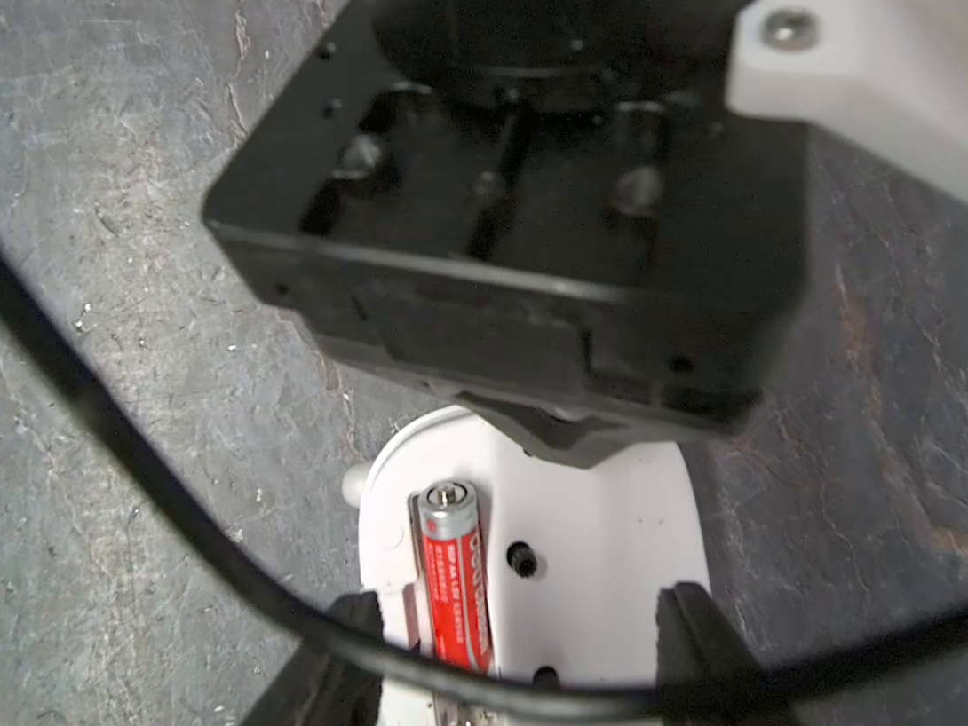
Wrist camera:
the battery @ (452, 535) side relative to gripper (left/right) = left
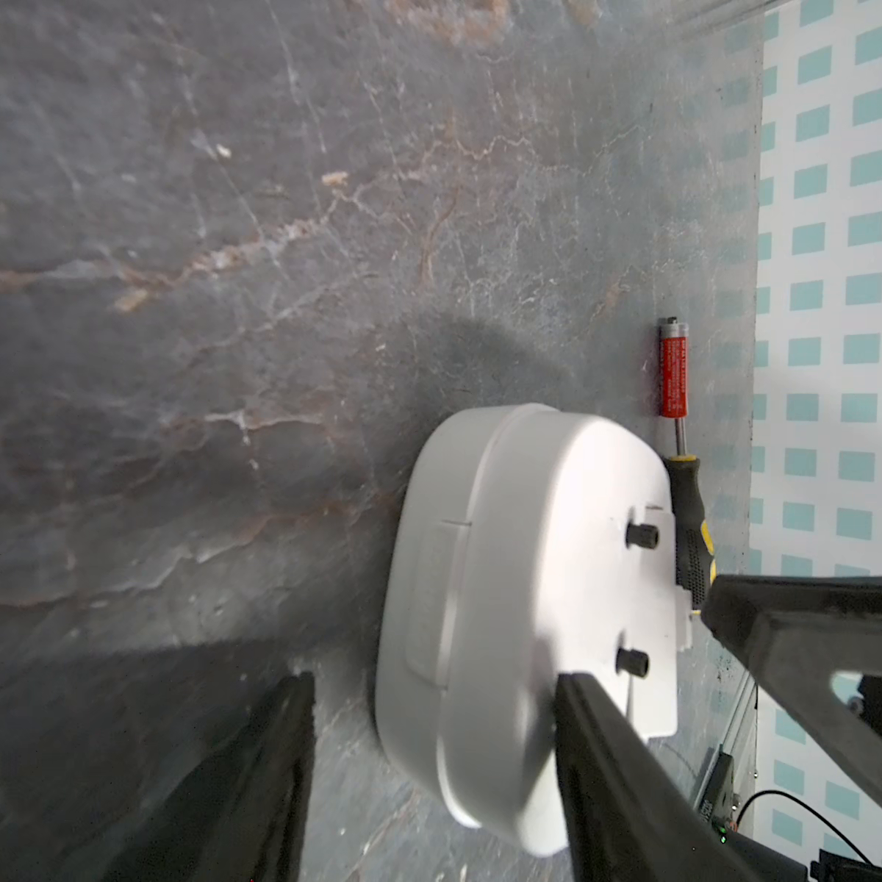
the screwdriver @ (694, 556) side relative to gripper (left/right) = right
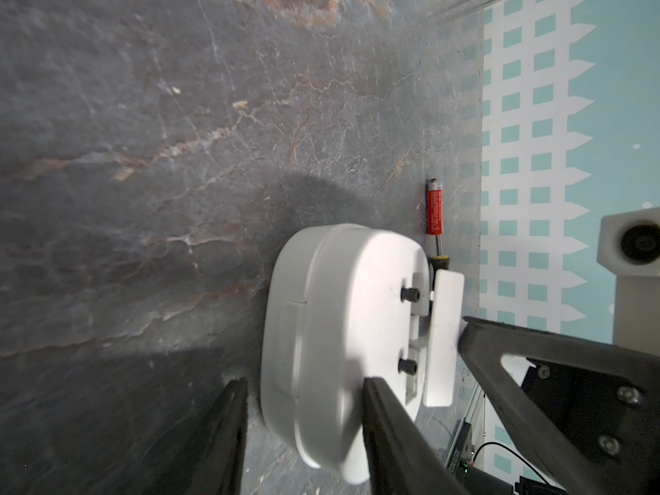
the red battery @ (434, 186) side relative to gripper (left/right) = right
